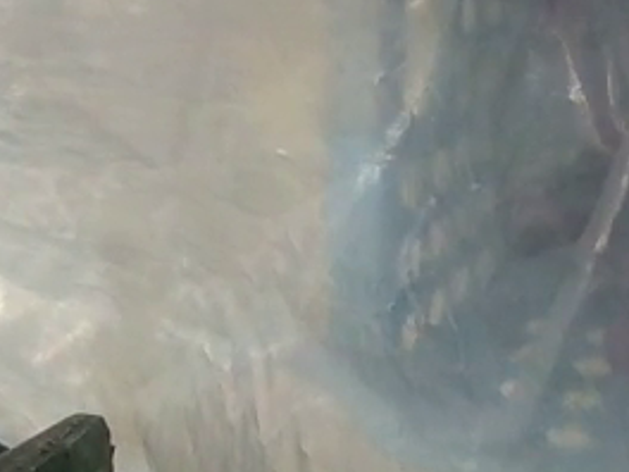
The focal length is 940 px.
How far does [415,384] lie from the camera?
0.811ft

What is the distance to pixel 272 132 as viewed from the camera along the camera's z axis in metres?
0.263

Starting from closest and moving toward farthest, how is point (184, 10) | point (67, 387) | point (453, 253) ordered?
1. point (453, 253)
2. point (184, 10)
3. point (67, 387)

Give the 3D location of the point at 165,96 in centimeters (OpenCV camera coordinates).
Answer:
(-4.2, -3.9, 27.7)

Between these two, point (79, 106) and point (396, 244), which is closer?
point (396, 244)

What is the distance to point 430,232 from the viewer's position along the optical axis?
24.0 cm

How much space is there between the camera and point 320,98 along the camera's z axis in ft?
0.835

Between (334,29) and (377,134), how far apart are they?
0.029m

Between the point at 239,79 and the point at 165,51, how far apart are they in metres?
0.025

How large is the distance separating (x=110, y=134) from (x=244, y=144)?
0.145 ft

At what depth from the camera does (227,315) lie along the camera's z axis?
0.899 ft

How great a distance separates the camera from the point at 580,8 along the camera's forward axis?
221 mm

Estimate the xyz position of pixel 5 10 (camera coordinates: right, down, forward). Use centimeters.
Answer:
(-9.0, -6.5, 29.0)

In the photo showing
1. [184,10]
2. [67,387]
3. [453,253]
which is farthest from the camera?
[67,387]

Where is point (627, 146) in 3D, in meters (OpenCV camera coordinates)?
(0.074, -0.021, 0.218)

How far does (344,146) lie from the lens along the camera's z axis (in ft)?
0.827

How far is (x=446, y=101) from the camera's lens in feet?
0.777

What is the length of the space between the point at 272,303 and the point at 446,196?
0.200 ft

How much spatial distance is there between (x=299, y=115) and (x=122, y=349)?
9.2 cm

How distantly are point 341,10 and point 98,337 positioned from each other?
0.408 feet

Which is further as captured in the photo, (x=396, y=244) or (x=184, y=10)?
(x=184, y=10)

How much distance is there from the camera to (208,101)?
0.271 metres

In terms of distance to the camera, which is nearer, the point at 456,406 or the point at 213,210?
the point at 456,406
